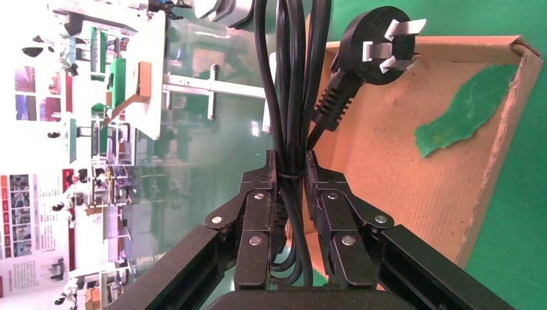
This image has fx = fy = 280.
How wide is the green scrap at column 465, row 109, for grasping purposes?
3.4 centimeters
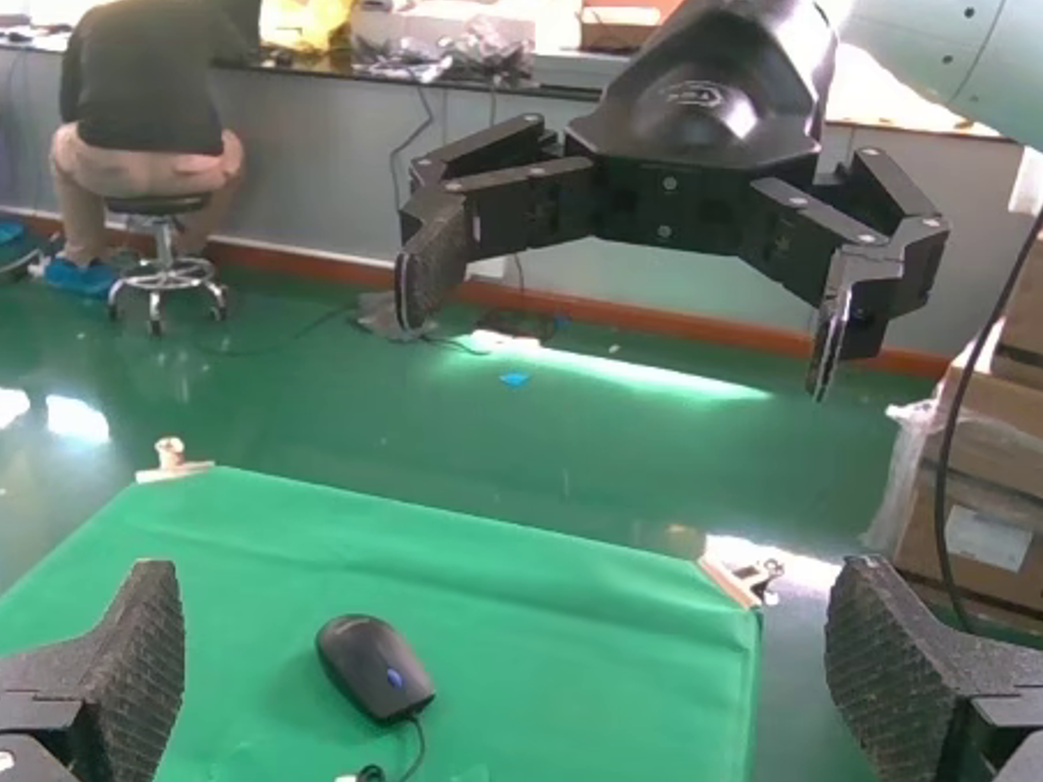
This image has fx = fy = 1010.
How wide is the black mouse at column 374, row 667, for grasping purposes?
6.2 centimeters
